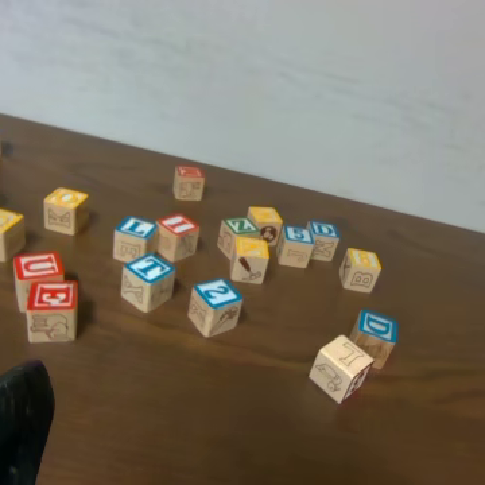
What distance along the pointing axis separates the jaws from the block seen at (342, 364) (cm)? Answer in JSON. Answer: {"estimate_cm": 17.1}
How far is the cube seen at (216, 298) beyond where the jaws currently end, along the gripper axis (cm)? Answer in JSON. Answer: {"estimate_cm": 21.3}
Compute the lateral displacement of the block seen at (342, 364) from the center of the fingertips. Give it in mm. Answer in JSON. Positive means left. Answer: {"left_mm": -51}
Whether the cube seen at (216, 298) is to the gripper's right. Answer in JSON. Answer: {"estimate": false}
